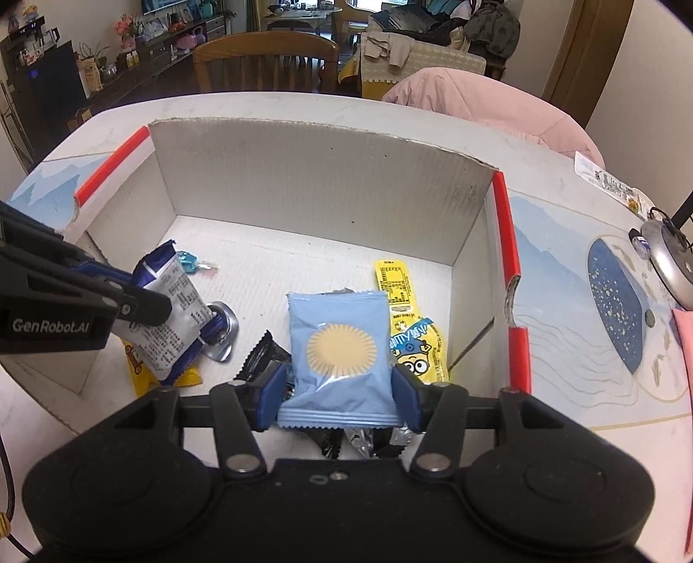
nearer the camera? pixel (455, 46) or pixel (270, 281)
Answer: pixel (270, 281)
How much distance separates the camera from pixel (433, 292)? (Unit: cm)
Answer: 25.7 cm
Distance of pixel (270, 281) relative to pixel (560, 242)? (Unit: cm)
Answer: 31.9 cm
Calculate the distance from pixel (296, 52) to pixel (354, 114). (Unit: cm)
Answer: 51.3 cm
I want to know how far pixel (296, 52) is from the camera. (Unit: cm)
Answer: 70.3 cm
I'd like the distance from the camera to pixel (220, 64). (Unit: cm)
Answer: 73.5 cm
